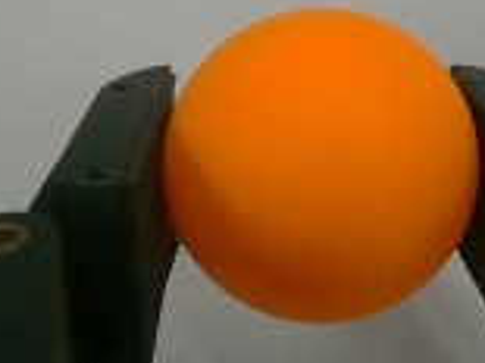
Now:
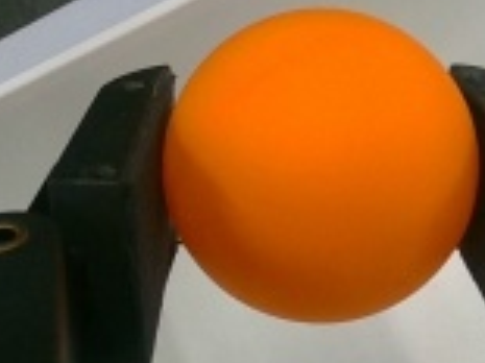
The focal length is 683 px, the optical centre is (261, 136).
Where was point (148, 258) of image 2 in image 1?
on the gripper
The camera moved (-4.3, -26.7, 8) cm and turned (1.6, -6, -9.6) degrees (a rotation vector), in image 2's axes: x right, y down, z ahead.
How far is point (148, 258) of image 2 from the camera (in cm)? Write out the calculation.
Match in image 1: it moves with the camera, so can't triangulate
Depth ≈ 8.1 cm
